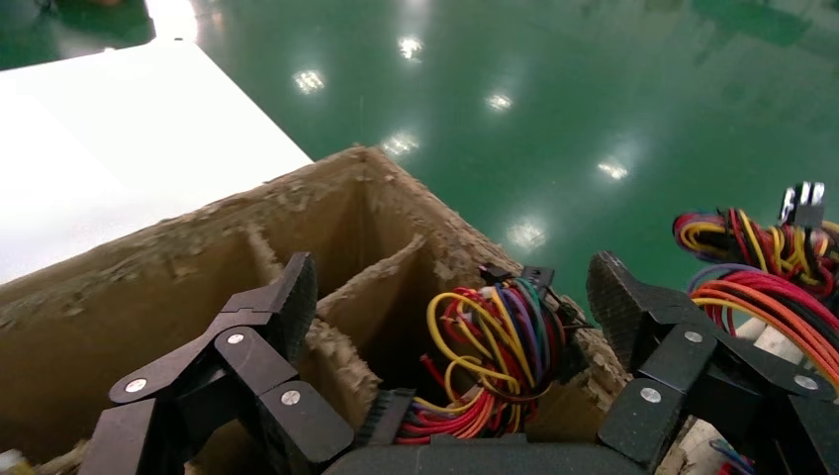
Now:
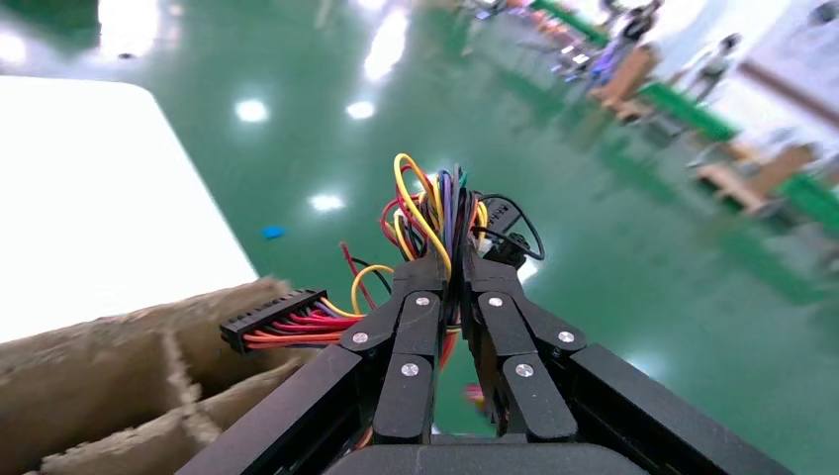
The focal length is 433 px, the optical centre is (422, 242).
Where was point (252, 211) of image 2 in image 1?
hidden
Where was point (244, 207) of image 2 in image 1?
hidden
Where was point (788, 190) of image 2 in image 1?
out of view
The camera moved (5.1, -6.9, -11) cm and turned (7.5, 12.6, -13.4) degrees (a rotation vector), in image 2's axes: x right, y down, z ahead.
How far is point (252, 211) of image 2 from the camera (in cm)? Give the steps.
In image 1: hidden, so can't triangulate
Depth: about 177.8 cm
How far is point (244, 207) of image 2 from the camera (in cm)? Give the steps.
In image 1: hidden, so can't triangulate
Depth: about 177.7 cm
